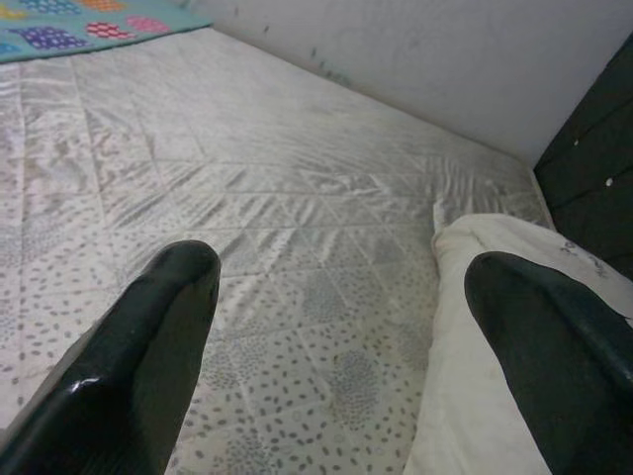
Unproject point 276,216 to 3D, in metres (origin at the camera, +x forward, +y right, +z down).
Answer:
(0.707, -0.080, -0.036)

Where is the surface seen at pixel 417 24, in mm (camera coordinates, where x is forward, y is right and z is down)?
(1254, 299, -662)

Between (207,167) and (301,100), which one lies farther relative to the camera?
(301,100)

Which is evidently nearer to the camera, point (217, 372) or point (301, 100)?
point (217, 372)

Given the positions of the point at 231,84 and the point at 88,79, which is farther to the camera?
the point at 231,84

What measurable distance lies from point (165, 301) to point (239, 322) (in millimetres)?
460

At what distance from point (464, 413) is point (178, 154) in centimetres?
63.6

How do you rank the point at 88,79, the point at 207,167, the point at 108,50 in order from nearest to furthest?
the point at 207,167
the point at 88,79
the point at 108,50

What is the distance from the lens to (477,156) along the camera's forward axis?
1258 millimetres

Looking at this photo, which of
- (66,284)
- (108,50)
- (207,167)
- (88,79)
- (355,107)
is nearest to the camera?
(66,284)

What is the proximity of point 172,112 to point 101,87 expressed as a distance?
0.160 metres

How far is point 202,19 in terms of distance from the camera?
4.681ft

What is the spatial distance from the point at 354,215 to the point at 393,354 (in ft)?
1.025

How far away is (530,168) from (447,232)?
78.8 centimetres

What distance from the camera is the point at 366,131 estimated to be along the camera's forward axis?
113.8 centimetres

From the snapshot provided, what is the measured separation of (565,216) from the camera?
3.363ft

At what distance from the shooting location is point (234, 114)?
37.75 inches

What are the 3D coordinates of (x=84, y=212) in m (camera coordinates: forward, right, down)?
(0.573, -0.339, -0.035)

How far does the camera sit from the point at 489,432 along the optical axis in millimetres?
366

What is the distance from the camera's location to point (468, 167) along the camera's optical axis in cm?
116.6

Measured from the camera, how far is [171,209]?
0.632 metres

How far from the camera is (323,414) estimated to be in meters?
0.456

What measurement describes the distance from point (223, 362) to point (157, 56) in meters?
0.945
